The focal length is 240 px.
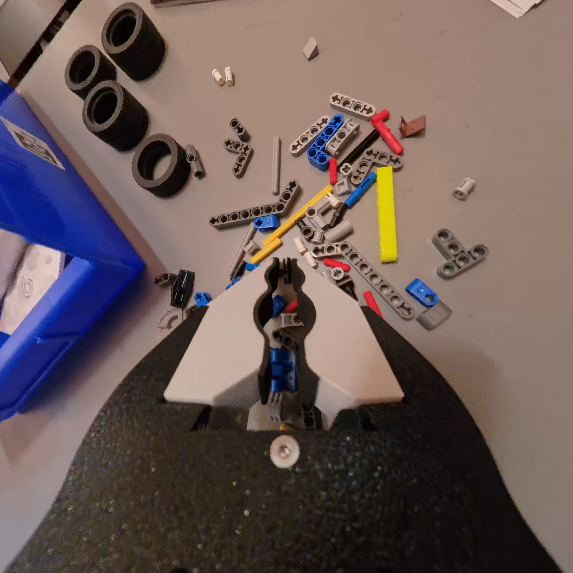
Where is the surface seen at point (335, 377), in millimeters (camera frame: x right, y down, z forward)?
(14, 26, 69)

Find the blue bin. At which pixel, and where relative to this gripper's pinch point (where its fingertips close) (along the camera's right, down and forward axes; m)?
[71,263], offset (-0.123, 0.001, -0.015)

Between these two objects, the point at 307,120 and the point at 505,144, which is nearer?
the point at 505,144

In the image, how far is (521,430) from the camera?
0.379 ft

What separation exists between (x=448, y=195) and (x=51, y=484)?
13.93 inches

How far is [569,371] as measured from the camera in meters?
0.113

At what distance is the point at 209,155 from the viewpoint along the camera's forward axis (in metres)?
0.180

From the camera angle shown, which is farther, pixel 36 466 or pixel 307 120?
pixel 36 466

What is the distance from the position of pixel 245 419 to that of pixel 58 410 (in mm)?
218

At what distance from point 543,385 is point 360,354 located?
0.359 feet

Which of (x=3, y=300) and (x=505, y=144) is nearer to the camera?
(x=505, y=144)

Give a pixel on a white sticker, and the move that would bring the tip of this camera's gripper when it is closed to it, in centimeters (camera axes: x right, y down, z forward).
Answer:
[34,144], offset (-19.7, -9.7, 3.5)

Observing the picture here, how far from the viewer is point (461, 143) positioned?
134 mm

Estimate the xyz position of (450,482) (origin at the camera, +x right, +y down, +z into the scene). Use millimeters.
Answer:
(31, 37, 46)

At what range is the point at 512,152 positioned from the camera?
0.127 m

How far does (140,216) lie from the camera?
0.635ft

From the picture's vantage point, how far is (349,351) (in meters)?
0.077

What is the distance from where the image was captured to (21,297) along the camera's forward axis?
0.667 ft

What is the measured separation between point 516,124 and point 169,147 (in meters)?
0.212
